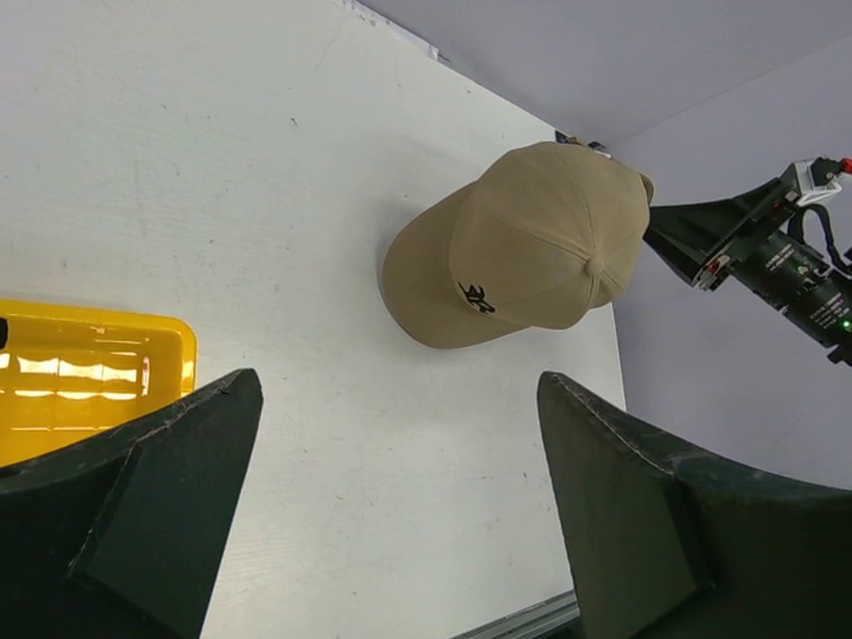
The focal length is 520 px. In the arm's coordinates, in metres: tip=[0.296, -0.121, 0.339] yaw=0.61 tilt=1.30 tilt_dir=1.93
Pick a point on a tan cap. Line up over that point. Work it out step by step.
Tan cap: at (530, 246)
Spot straight below the gripper: (118, 448)
Gap right in the image: about 0.237 m
Gap up in the image: about 0.166 m
Image right, in the arm's axes = (cos(yaw), sin(yaw)) = (cos(0.61), sin(0.61)) = (0.820, 0.573)
Image up, in the arm's axes = (-sin(yaw), cos(yaw)) = (-0.573, 0.820)
Move = gap right * image right + gap up * image up = 0.237 * (0.820, 0.573) + 0.166 * (-0.573, 0.820) = (0.099, 0.272) m
New position = tip + move = (0.296, -0.121) + (0.099, 0.272) = (0.395, 0.151) m
Length of the move = sqrt(0.099^2 + 0.272^2) = 0.289 m
Lined up before the move (within 0.02 m)? 0.289 >= 0.02, so no
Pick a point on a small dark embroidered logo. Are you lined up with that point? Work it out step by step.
Small dark embroidered logo: at (474, 293)
Spot straight below the gripper: (118, 448)
Gap right in the image: about 0.252 m
Gap up in the image: about 0.151 m
Image right, in the arm's axes = (cos(yaw), sin(yaw)) = (cos(0.61), sin(0.61)) = (0.820, 0.573)
Image up, in the arm's axes = (-sin(yaw), cos(yaw)) = (-0.573, 0.820)
Move = gap right * image right + gap up * image up = 0.252 * (0.820, 0.573) + 0.151 * (-0.573, 0.820) = (0.120, 0.268) m
New position = tip + move = (0.296, -0.121) + (0.120, 0.268) = (0.416, 0.147) m
Length of the move = sqrt(0.120^2 + 0.268^2) = 0.294 m
Lined up (within 0.02 m)? 0.294 >= 0.02, so no
